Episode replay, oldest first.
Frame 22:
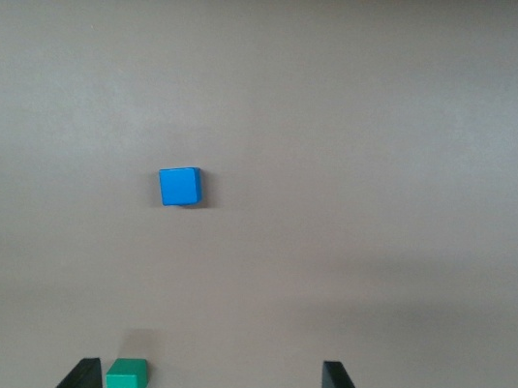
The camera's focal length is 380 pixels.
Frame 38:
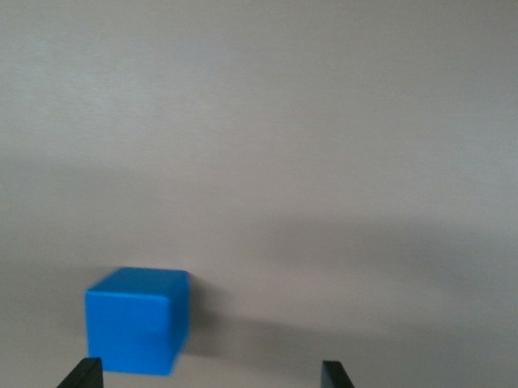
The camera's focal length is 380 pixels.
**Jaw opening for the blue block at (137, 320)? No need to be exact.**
66 mm.

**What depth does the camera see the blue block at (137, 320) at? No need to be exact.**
208 mm.

